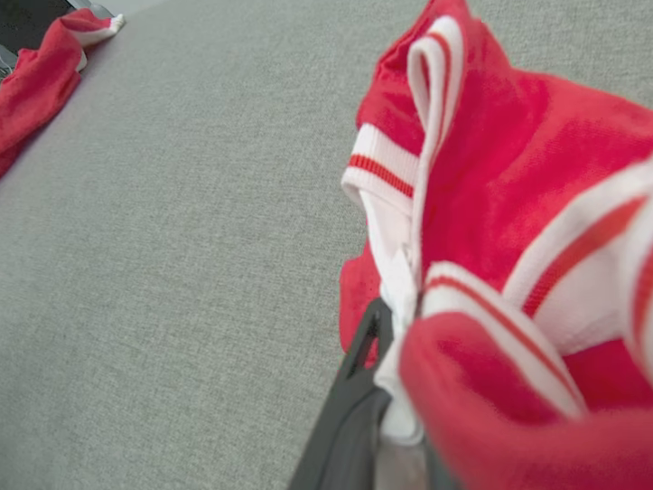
Query: Is the camera closer to pixel x=68, y=227 than to pixel x=208, y=235?
[1] No
[2] Yes
Result: [1] No
Query: What distance separates pixel x=29, y=430 from the camera?
[1] 0.413 metres
[2] 0.251 metres
Result: [2] 0.251 metres
Query: I want the one farther from the camera, pixel x=163, y=271 or pixel x=252, y=430.
[1] pixel x=163, y=271
[2] pixel x=252, y=430
Result: [1] pixel x=163, y=271
